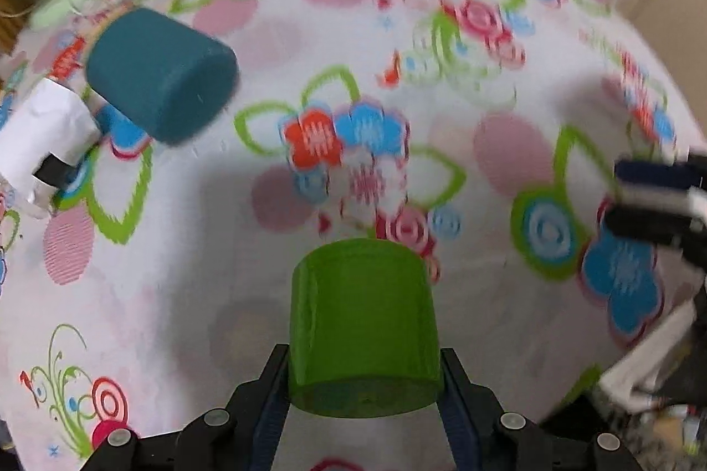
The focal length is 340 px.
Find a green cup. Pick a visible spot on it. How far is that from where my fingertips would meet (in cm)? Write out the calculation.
Where the fingertips would meet: at (360, 353), depth ≈ 13.1 cm
Green cup: at (365, 357), depth ≈ 8.9 cm
Forward = object depth - fingertip depth = 8.9 - 13.1 = -4.2 cm
Right of the fingertips ≈ 0.1 cm
Down from the fingertips ≈ -1.0 cm
Total distance = √(forward² + right² + down²) = √((-4.2)² + 0.1² + (-1.0)²) = 4.3 cm
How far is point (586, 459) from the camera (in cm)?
6.1
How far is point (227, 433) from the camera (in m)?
0.070
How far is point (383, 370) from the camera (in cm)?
8.8
